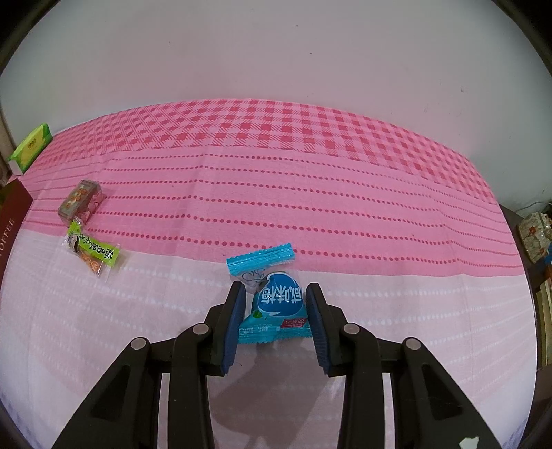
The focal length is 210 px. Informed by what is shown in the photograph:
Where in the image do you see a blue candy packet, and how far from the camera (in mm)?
[272, 301], 102 mm

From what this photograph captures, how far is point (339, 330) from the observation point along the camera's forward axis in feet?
0.25

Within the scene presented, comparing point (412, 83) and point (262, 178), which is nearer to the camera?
point (262, 178)

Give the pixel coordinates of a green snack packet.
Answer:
[92, 254]

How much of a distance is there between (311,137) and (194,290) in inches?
7.99

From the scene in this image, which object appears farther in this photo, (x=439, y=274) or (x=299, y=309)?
(x=439, y=274)

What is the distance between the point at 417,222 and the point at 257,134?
7.64 inches

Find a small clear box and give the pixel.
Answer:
(80, 202)

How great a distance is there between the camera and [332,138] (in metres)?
0.23

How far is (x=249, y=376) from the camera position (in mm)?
99

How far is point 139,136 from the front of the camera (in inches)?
8.86

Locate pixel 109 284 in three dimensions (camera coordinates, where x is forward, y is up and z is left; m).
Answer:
(0.118, -0.037, 0.122)

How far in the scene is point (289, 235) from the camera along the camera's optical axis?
0.15 m

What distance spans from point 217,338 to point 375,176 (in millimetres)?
207

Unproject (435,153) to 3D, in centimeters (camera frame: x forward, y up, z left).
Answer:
(26.0, 13.4, -26.6)

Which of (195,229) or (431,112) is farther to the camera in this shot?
(431,112)

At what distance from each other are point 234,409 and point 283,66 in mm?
380

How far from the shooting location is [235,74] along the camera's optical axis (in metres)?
0.26

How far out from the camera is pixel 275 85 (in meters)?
0.27

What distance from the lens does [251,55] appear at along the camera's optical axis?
0.23 m
